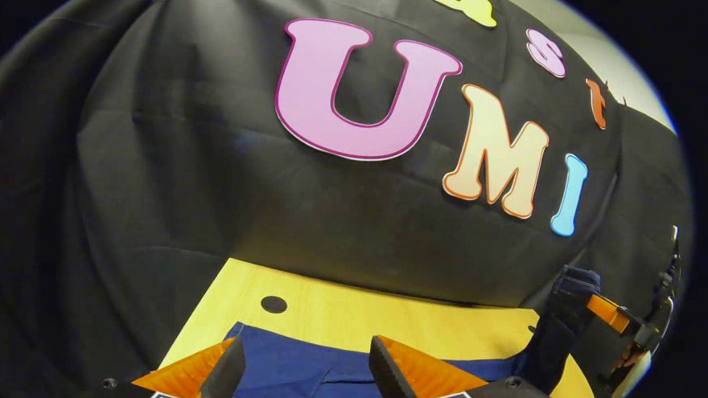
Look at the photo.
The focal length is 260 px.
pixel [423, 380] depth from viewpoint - 8.0 cm
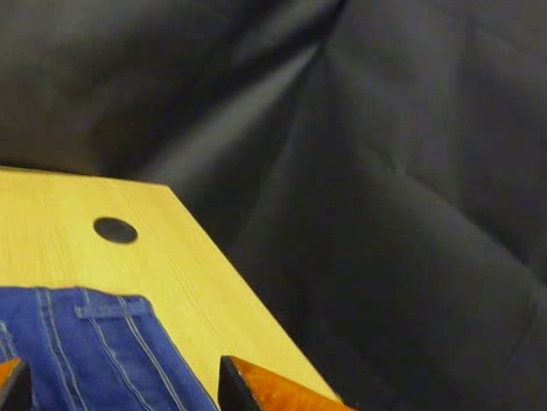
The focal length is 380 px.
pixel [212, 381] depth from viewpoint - 26.5 cm
